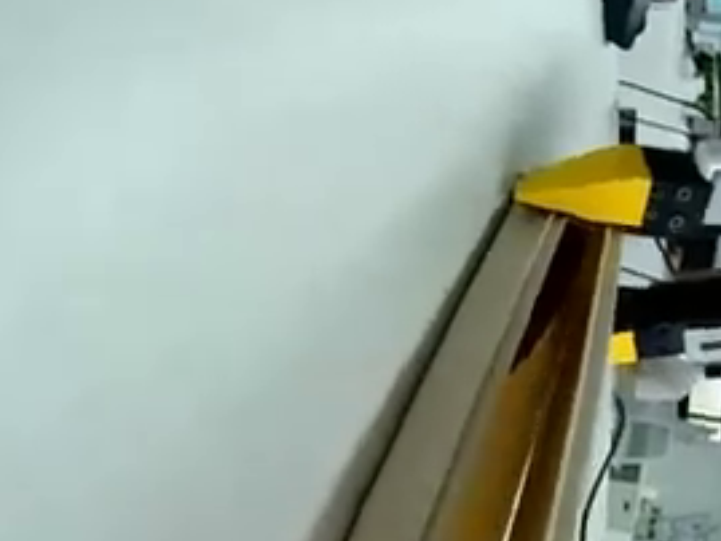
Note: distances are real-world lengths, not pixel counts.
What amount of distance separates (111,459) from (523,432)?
4.24 inches

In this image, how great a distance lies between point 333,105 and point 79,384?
0.072m

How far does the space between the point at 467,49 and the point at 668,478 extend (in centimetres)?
584.7

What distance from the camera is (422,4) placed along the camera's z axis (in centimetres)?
14.0

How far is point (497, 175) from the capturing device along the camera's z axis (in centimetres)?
20.2

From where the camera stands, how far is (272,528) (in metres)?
0.102

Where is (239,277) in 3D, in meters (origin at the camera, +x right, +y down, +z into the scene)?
(-0.021, 0.001, 0.096)

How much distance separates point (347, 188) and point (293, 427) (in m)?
0.050

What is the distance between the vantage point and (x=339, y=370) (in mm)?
123

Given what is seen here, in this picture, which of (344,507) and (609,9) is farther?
(609,9)

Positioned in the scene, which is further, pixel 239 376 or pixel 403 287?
pixel 403 287

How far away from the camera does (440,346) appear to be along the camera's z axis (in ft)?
0.558

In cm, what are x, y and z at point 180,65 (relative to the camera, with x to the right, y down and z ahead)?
(-2.9, -3.1, 7.9)

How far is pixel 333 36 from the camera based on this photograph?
0.362 ft

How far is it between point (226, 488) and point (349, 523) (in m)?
0.047

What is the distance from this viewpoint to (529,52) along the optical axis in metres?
0.222

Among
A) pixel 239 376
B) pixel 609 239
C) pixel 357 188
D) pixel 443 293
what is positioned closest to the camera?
pixel 239 376

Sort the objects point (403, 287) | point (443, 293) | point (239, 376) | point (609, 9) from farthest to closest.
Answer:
point (609, 9), point (443, 293), point (403, 287), point (239, 376)

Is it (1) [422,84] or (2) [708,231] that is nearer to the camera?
(1) [422,84]

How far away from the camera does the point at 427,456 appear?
130 mm

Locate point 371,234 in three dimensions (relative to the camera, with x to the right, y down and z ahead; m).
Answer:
(0.002, -0.008, 0.131)

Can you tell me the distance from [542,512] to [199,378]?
81mm

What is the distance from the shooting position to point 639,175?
0.570 feet
